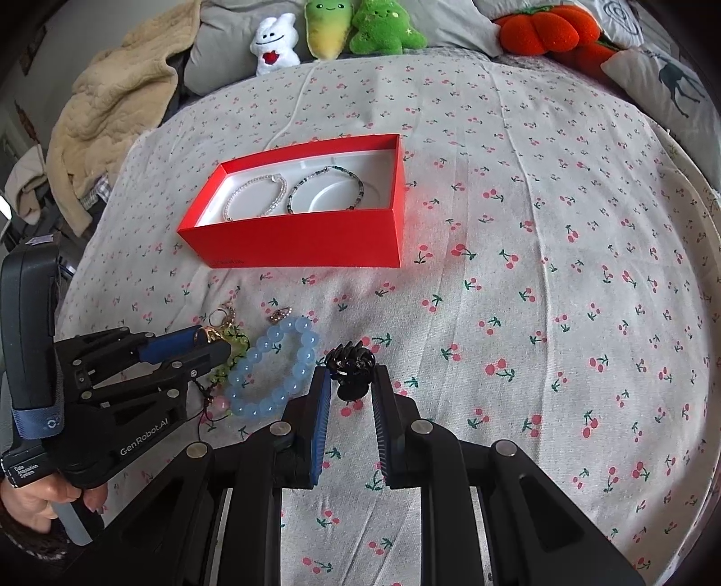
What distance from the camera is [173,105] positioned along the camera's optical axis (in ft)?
2.030

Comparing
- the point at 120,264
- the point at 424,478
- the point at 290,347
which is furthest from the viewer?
the point at 120,264

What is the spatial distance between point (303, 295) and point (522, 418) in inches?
6.71

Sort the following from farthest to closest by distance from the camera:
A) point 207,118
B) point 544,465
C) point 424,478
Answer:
point 207,118, point 544,465, point 424,478

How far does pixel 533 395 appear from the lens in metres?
0.134

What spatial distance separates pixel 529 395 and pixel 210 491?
0.165 m

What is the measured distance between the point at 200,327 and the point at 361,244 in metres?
0.137

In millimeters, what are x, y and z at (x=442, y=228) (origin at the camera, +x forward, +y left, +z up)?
(204, -70, 60)

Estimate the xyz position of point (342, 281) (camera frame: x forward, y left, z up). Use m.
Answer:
(0.201, 0.008, 0.017)

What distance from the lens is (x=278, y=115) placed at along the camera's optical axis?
35.3 cm

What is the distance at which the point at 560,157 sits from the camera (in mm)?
214

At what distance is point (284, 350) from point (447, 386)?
0.111 metres

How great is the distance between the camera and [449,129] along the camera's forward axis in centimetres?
26.7

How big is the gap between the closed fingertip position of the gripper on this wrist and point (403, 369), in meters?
0.042

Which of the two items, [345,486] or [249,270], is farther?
[249,270]

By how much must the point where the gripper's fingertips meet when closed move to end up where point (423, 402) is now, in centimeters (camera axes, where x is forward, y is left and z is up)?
(2.0, -3.9, -2.0)

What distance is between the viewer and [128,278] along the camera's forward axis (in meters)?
0.265

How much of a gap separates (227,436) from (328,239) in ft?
0.499

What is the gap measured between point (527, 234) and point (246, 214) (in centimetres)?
23.2

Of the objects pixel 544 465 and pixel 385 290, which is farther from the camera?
pixel 385 290

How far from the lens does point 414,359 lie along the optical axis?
161mm

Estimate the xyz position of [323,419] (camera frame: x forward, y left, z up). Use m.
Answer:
(0.093, 0.011, -0.041)

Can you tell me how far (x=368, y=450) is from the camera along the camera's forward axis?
0.138 meters

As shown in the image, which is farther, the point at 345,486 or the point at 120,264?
the point at 120,264

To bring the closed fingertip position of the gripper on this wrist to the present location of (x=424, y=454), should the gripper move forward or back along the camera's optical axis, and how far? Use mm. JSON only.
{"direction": "back", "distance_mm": 60}

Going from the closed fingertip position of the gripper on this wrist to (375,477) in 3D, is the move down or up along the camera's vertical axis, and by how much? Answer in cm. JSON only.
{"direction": "down", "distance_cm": 5.6}

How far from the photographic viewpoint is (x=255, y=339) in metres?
0.197
